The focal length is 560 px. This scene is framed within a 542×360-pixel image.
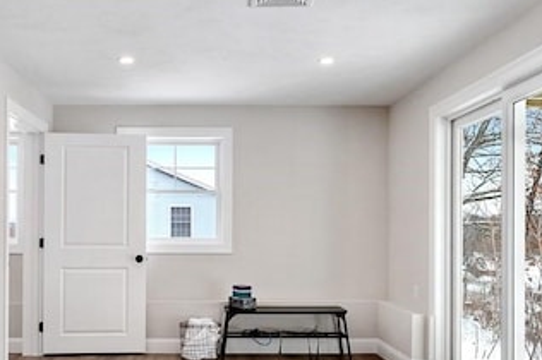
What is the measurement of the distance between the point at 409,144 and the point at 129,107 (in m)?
2.66

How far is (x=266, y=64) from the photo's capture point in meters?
4.28

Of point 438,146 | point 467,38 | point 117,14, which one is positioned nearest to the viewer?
point 117,14

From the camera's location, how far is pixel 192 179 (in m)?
5.58

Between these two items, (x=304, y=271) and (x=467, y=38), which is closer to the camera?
(x=467, y=38)

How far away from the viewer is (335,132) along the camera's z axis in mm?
5767

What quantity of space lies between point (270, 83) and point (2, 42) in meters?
2.12

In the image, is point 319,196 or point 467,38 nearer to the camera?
point 467,38

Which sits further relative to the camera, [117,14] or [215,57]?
[215,57]

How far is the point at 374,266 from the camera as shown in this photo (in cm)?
568

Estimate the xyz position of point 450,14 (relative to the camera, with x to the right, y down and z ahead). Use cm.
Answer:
(99, -92, 344)

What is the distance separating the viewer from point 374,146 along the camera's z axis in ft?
19.1

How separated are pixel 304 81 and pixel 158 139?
1.62 meters

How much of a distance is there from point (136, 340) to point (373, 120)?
3.16 metres

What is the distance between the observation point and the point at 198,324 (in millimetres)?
5025

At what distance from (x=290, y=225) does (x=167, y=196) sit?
1.26m

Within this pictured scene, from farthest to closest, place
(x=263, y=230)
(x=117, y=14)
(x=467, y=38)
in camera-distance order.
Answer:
(x=263, y=230)
(x=467, y=38)
(x=117, y=14)

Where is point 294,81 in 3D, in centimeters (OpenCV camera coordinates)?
(17, -80, 479)

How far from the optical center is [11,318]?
4.99 meters

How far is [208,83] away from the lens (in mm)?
4763

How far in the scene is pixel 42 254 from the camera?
4917mm

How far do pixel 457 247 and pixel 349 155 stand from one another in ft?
5.21

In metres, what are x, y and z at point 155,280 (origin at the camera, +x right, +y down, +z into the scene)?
(-1.15, 0.99, 5.39)
